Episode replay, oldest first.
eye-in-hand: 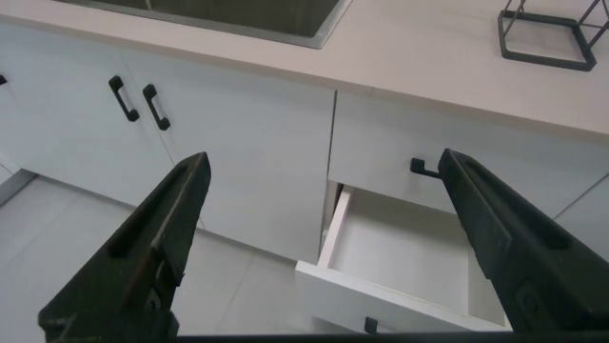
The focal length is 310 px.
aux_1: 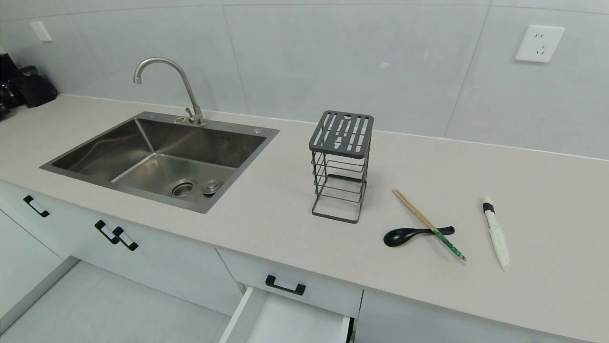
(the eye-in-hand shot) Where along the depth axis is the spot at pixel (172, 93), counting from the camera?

52.6cm.

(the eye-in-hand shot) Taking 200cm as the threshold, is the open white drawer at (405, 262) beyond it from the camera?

no

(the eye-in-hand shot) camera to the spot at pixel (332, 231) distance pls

60.0cm, roughly.

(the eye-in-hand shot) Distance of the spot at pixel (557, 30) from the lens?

Looks like 50.0cm.

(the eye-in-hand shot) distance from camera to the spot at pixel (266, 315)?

The camera is 88.5cm from the spot at pixel (266, 315).

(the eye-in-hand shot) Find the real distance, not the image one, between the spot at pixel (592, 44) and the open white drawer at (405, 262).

Estimated: 48.6cm.

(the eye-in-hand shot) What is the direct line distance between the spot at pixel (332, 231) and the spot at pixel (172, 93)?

It's about 37.6cm.

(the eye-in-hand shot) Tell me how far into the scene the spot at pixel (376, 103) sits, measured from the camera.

The depth is 41.0cm.

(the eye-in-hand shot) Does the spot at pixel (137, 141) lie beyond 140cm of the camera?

no

